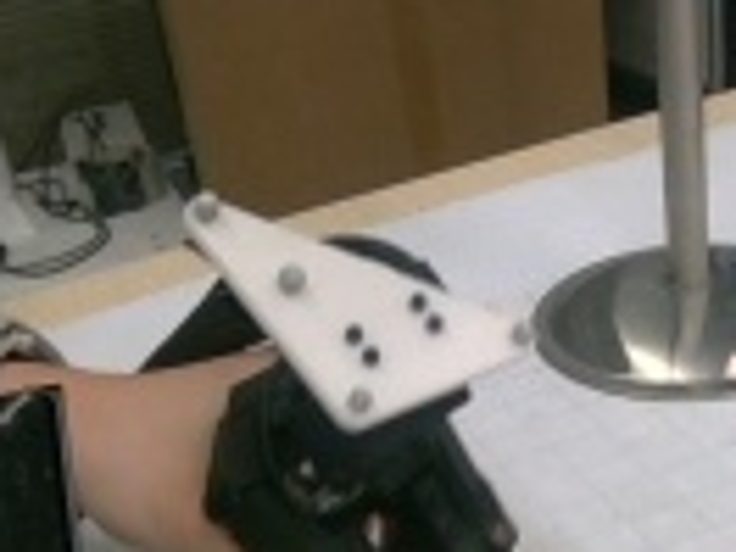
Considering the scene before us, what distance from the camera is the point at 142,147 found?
2.48 meters

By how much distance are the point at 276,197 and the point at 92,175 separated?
465 mm

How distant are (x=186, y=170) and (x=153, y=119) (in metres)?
0.28

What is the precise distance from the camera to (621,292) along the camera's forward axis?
1.886 feet

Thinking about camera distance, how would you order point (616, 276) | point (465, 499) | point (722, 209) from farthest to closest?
point (722, 209)
point (616, 276)
point (465, 499)

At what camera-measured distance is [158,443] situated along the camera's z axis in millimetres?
371

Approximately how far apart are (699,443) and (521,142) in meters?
1.80

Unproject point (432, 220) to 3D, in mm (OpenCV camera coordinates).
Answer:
(39, -32, 730)

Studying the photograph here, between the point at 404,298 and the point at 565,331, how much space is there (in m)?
0.27

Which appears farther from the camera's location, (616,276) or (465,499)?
(616,276)

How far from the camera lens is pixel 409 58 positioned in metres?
2.14

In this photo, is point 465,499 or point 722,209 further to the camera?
point 722,209

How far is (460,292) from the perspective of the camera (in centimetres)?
63.3

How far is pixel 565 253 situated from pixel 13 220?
6.185ft

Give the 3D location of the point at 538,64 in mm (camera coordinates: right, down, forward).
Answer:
(307, -374, 2197)

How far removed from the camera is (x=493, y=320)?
1.002 feet

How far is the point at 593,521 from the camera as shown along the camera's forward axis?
1.427ft

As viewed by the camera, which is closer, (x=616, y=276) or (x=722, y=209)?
(x=616, y=276)

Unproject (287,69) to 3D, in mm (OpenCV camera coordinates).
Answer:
(-132, -342, 2095)

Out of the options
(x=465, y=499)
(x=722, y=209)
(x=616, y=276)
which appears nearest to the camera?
(x=465, y=499)

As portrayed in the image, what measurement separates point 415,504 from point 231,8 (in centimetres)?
178.1

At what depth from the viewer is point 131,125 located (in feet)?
8.41

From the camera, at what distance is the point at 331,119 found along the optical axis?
2.14 metres
